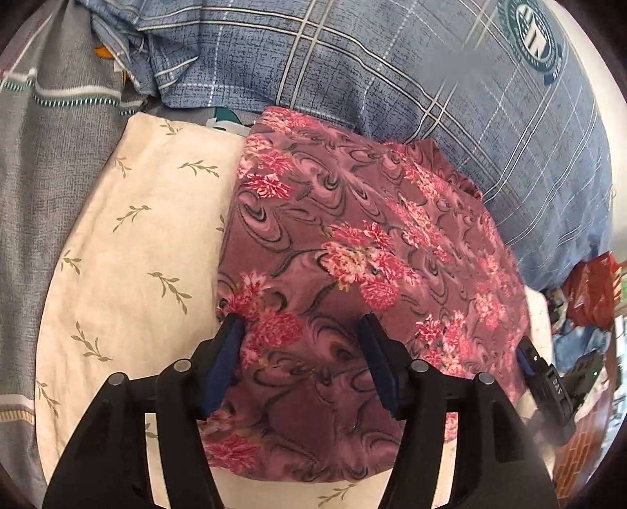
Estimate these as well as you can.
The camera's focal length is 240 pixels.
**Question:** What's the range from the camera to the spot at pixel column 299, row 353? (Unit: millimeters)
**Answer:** 115 mm

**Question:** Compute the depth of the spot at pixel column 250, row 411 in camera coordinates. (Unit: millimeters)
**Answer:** 97 mm

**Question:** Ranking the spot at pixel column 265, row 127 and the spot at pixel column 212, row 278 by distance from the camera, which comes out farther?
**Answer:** the spot at pixel column 265, row 127

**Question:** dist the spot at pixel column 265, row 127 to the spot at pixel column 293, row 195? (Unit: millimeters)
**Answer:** 70 mm

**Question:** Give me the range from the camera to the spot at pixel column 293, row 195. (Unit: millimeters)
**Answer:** 149 mm

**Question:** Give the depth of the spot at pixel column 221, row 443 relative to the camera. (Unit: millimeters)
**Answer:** 86 mm

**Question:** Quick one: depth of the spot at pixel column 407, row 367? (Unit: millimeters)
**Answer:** 76 mm

